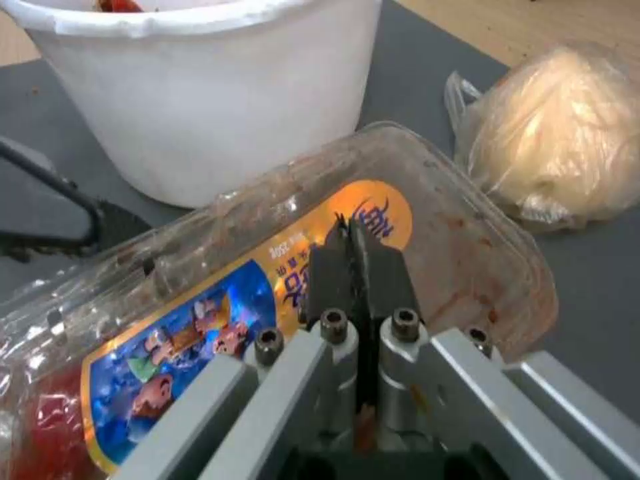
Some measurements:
I want to know how far the point at (145, 393) is from the camera. Tell me briefly.
Answer: Somewhere near 10.4 centimeters.
distance the bowl at (200, 101) and the point at (191, 410)
Answer in a sentence.
Answer: They're about 11.4 centimeters apart.
Which is the far one, the mat at (600, 321) or the point at (191, 410)? Tell me briefly.
Answer: Probably the mat at (600, 321).
I want the depth gap: how far behind the bowl at (200, 101) is the point at (388, 100)? Tell me briefly.
Answer: Around 10.6 centimeters, I think.
So how far away from us is the point at (101, 424) in this picture? Answer in a sentence.
Answer: I'd say 10.0 centimeters.
